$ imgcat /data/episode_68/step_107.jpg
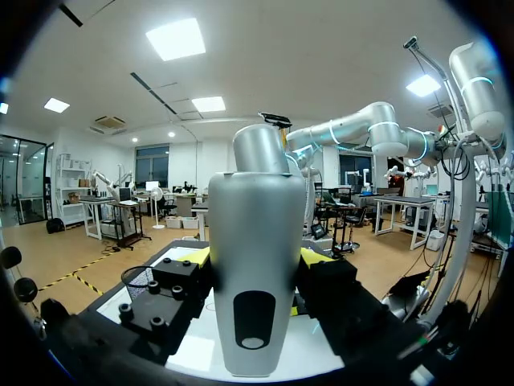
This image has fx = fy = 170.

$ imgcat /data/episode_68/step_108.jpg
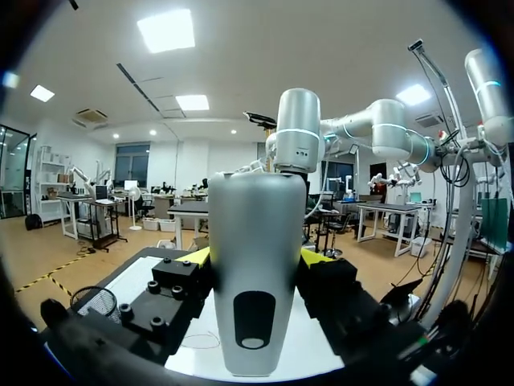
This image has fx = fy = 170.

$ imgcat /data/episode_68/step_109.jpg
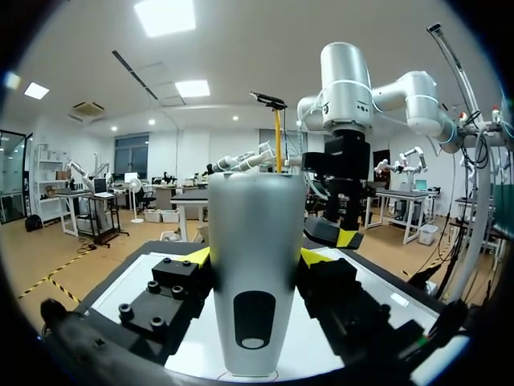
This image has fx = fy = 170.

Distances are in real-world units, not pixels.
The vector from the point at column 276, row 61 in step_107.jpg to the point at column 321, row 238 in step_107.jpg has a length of 8ft.
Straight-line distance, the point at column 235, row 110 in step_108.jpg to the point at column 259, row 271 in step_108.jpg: 12ft.
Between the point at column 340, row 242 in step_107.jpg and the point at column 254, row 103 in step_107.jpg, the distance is 10ft.
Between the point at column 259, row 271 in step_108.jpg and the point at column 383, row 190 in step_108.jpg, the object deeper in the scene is the point at column 383, row 190 in step_108.jpg.
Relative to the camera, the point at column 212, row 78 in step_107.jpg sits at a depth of 7ft.
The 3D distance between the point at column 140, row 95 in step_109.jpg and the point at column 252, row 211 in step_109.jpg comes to 12ft.
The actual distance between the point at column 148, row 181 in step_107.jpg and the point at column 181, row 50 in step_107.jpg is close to 17ft.
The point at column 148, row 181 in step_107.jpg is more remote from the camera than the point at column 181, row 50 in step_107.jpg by 13ft.
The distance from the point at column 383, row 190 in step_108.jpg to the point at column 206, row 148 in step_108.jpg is 20ft.
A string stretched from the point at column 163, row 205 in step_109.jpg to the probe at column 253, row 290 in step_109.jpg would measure 14ft.
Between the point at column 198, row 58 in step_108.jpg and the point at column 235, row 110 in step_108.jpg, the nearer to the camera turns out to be the point at column 198, row 58 in step_108.jpg.
